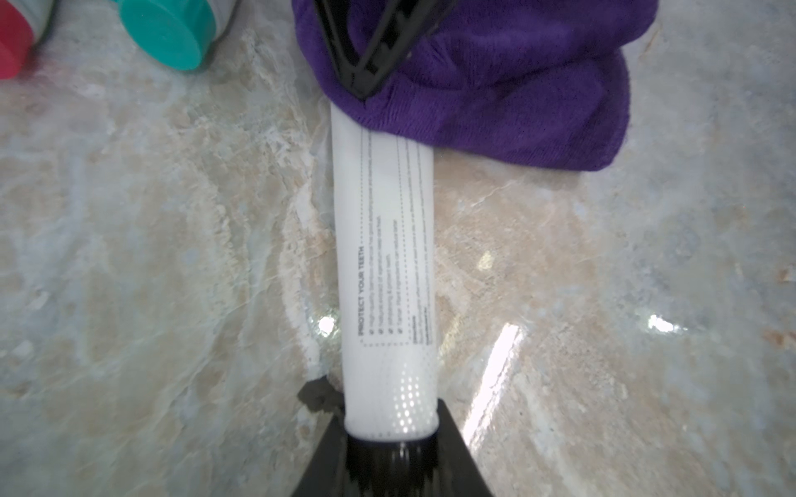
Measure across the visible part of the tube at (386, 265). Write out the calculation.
Real span ≈ 10.0 cm
Edges: (382, 133), (393, 441)
Span in the image = √((393 - 382)² + (441 - 133)²) = 308 px
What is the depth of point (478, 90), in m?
0.12
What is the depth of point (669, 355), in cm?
11.4
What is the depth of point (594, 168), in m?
0.12
